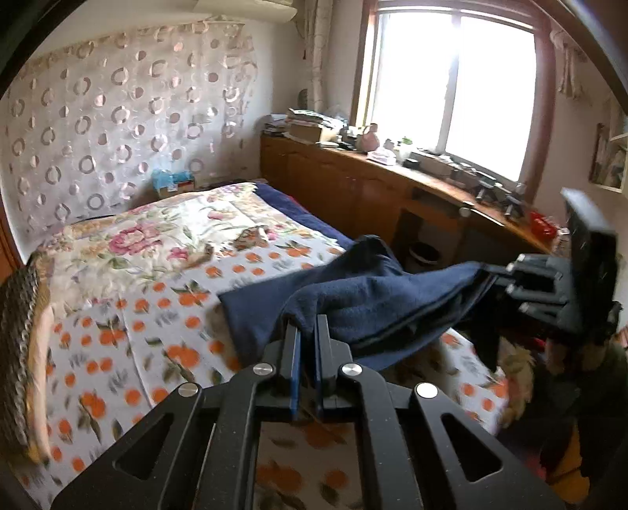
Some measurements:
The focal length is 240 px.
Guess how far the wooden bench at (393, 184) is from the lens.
Maybe 47.4 inches.
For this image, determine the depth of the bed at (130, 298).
Estimated at 10.8 inches.
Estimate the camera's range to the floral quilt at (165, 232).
33.7 inches.
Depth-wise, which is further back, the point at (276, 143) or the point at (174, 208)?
It would be the point at (276, 143).
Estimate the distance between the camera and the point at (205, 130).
Its depth is about 59.8 inches.
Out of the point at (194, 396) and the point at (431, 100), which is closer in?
That would be the point at (194, 396).
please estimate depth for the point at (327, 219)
The depth is 64.8 inches.
